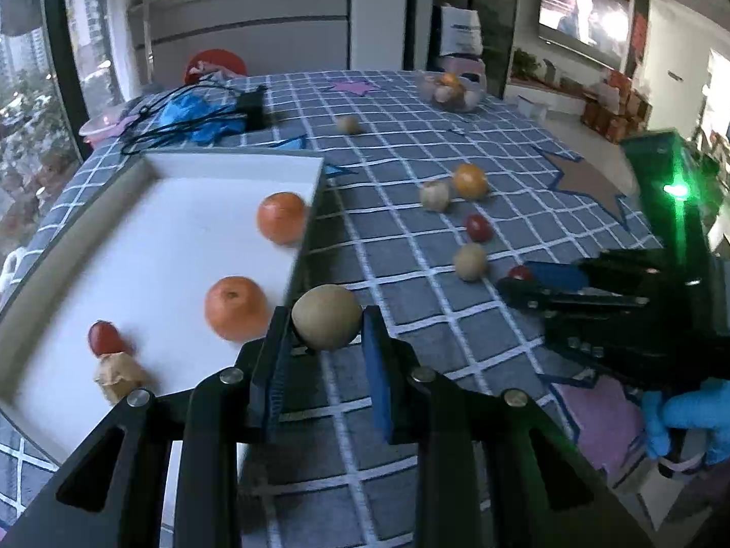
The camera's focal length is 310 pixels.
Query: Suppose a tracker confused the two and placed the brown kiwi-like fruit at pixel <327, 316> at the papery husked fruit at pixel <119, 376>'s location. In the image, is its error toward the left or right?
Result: left
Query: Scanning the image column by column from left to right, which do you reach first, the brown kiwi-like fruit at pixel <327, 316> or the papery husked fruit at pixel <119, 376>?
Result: the papery husked fruit
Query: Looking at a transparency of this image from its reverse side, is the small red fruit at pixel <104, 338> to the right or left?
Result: right
